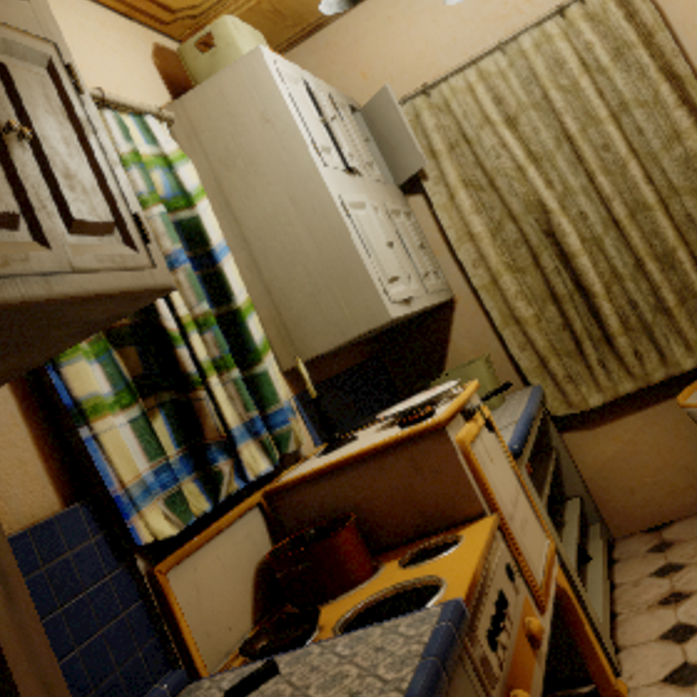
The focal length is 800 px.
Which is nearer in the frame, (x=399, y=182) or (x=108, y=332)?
(x=108, y=332)

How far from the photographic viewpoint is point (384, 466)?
2233 millimetres

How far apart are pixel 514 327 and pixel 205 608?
2428 millimetres

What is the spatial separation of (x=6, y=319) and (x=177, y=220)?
1564 mm

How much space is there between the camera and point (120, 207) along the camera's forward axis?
1382mm

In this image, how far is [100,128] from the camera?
4.69 ft

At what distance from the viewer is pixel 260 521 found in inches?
89.6

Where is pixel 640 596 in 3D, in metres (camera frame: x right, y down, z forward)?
(1.10, 0.94, 3.30)

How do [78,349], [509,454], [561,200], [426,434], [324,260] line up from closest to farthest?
1. [78,349]
2. [426,434]
3. [509,454]
4. [324,260]
5. [561,200]

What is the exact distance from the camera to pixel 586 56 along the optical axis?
145 inches

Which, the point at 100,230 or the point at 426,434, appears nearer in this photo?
the point at 100,230

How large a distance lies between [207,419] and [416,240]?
1.91 m

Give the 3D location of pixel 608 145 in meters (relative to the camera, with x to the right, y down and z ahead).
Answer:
(1.15, -0.94, 3.73)

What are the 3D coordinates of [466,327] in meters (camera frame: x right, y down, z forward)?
(0.57, -0.12, 4.10)

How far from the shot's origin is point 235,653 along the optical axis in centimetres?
190

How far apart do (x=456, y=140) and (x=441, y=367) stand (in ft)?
3.72

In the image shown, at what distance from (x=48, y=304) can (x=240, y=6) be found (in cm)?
277

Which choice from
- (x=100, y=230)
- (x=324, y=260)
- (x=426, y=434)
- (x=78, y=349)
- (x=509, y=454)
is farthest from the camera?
(x=324, y=260)

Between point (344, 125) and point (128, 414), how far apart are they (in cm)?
203

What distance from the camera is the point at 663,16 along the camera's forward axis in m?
3.67

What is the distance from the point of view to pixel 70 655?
4.88 feet

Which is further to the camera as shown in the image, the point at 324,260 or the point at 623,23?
the point at 623,23

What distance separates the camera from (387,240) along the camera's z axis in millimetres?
3104
